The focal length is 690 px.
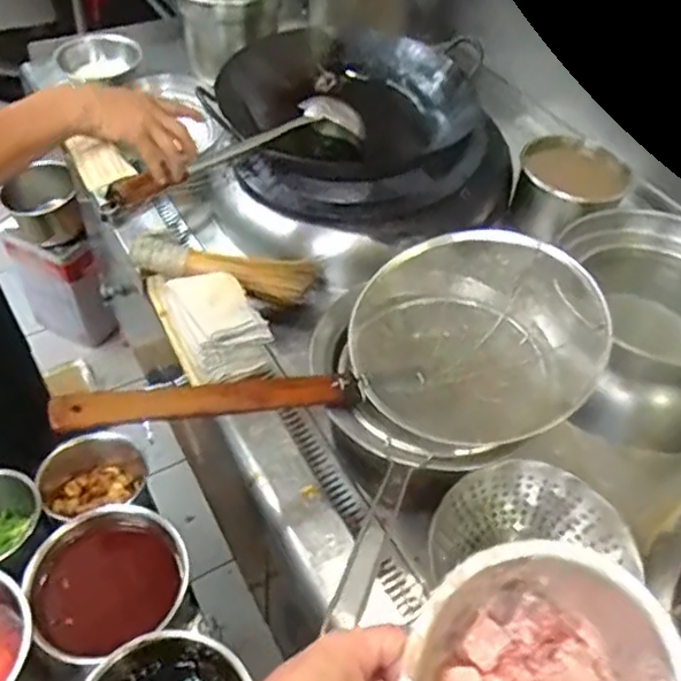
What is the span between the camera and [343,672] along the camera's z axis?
0.357 meters

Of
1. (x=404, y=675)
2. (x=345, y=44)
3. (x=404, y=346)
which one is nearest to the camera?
(x=404, y=675)

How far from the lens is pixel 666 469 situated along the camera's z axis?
943 mm

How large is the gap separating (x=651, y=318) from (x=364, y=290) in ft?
1.562

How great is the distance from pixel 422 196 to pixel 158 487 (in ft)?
3.079

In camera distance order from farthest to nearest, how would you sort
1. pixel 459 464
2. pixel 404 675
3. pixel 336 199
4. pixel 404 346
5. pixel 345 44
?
1. pixel 345 44
2. pixel 336 199
3. pixel 404 346
4. pixel 459 464
5. pixel 404 675

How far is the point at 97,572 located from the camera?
85.0 cm

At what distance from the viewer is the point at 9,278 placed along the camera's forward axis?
1.783 meters

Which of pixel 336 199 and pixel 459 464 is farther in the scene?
pixel 336 199

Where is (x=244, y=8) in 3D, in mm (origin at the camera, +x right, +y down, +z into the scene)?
(-178, -617, 1289)

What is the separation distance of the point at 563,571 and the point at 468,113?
839 millimetres

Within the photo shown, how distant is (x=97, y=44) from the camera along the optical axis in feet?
4.397

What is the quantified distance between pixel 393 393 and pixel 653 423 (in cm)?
43.1

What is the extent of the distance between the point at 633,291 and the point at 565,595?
2.341ft

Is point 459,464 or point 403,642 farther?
point 459,464

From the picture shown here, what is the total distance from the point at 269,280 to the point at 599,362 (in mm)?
478

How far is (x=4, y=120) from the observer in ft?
2.264

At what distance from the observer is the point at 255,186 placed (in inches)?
44.17

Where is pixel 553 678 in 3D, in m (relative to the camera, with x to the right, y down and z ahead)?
(0.133, 0.211, 0.433)

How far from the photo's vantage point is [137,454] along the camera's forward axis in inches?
32.40

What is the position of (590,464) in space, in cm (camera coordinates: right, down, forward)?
(32.8, 16.2, 90.9)

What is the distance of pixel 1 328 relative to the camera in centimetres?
127.7

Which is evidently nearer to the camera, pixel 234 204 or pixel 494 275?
pixel 494 275
